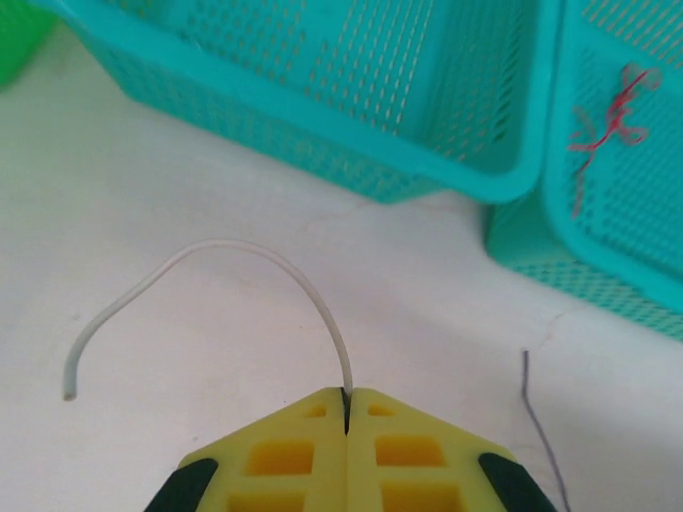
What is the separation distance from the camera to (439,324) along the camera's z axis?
0.910ft

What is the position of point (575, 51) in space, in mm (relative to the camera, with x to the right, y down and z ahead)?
(134, -117, 239)

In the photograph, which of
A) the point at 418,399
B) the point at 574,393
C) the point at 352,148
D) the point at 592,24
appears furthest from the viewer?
the point at 592,24

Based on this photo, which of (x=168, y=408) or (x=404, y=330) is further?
(x=404, y=330)

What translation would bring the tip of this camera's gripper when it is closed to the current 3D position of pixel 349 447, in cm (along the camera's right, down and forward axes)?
(0.0, -0.4, -2.7)

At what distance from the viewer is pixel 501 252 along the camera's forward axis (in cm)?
28.5

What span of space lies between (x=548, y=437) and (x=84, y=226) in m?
0.315

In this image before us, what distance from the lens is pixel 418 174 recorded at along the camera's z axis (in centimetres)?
18.4

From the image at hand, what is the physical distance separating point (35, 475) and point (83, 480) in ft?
0.068

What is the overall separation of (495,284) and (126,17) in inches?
10.36

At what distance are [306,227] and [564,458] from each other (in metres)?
0.228

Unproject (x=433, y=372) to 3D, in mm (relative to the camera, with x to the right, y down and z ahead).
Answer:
(58, 75, 267)

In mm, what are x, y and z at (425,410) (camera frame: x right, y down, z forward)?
(51, 95, 258)

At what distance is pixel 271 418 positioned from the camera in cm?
7.8

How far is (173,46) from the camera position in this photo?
161mm

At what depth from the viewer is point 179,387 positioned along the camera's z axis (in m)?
0.223

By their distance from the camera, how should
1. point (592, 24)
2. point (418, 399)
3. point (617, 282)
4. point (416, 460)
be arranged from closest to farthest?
point (416, 460), point (617, 282), point (418, 399), point (592, 24)

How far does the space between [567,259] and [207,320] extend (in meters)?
0.203

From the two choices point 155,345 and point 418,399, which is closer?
point 155,345

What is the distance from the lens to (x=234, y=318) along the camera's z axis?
24.2 centimetres

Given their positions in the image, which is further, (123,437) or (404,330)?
(404,330)

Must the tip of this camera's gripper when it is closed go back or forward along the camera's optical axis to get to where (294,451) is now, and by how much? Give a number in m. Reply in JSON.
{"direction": "back", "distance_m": 0.020}

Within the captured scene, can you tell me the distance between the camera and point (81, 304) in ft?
0.726

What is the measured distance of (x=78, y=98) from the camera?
0.831 feet

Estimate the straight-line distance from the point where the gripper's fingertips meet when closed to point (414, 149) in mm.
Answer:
124

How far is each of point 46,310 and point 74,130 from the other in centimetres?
10.8

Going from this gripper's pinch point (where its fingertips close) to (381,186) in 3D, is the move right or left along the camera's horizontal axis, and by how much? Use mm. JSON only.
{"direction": "right", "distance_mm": 22}
